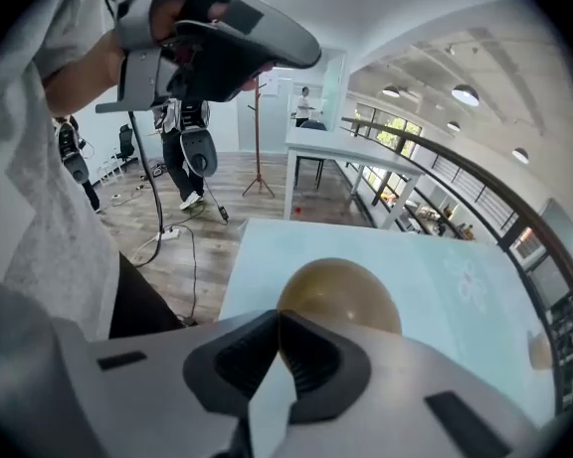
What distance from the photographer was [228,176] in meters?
2.24

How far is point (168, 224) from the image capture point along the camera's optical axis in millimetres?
1327

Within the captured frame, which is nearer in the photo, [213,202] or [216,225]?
[216,225]

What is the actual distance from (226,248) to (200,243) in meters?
0.25

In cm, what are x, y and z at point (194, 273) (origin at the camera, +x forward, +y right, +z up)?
(97.7, -68.4, -33.0)

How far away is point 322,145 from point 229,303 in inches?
38.80

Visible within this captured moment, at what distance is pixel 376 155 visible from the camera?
89.3cm

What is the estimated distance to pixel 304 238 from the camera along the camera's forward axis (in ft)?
0.89

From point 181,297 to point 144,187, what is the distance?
2255 millimetres

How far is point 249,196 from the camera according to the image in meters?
1.83

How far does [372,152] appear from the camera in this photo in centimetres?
95.1

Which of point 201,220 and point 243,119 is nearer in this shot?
point 201,220

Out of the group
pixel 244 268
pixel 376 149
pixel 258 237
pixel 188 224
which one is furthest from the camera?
pixel 188 224

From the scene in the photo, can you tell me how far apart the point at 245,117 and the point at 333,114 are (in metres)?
1.91

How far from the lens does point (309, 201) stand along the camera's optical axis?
1.84 meters

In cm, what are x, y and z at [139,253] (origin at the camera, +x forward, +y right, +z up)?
(100.5, -132.0, -21.0)

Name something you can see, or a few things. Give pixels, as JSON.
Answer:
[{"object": "bowl", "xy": [339, 294]}]

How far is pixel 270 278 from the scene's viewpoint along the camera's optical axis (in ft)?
0.69
